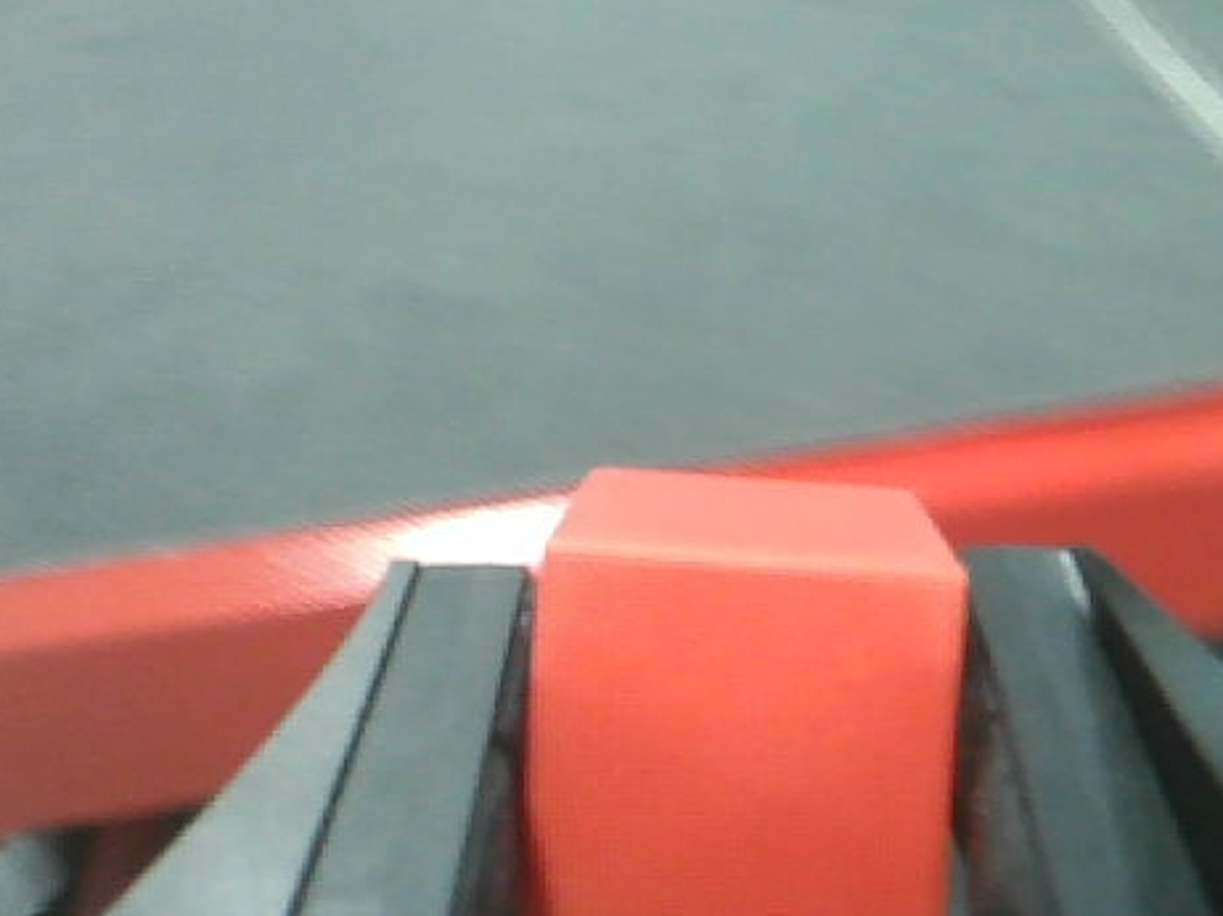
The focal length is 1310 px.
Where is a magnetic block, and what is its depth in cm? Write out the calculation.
Location: (747, 700)
Endpoints: (531, 712), (954, 734)
Span in the image = sqrt((954 - 531)^2 + (734 - 712)^2) = 424 px
Real span ≈ 3.0 cm
Depth = focal length * real span / span in the image = 1310 * 3.0 / 424 = 9.3 cm
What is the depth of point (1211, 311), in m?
0.529
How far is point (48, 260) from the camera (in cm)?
57.6
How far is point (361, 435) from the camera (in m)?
0.482
